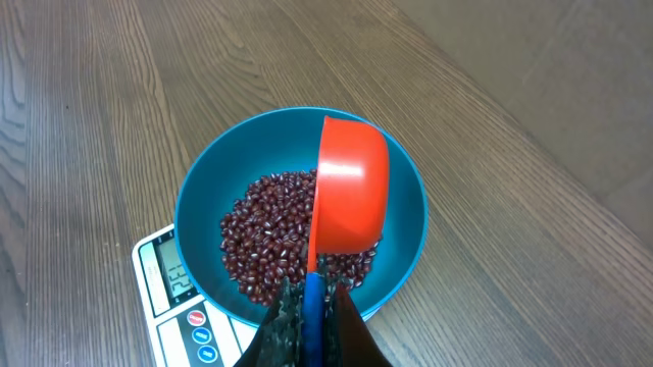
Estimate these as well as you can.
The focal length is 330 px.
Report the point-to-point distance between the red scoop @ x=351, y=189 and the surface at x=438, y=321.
Estimated: 20.6 cm.
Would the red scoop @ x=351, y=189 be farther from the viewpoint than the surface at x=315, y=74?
no
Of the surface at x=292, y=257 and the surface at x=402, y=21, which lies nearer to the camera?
That would be the surface at x=292, y=257.
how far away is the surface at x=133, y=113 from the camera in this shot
The camera is 40.2 cm from the surface at x=133, y=113.
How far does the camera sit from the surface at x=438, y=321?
About 27.7 cm from the camera.
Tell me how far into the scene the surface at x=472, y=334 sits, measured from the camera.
It's roughly 27.2 cm from the lens.
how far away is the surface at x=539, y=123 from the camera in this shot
Roughly 37.4 cm.
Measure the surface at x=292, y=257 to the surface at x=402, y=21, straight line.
Around 42.7 cm, point to point.
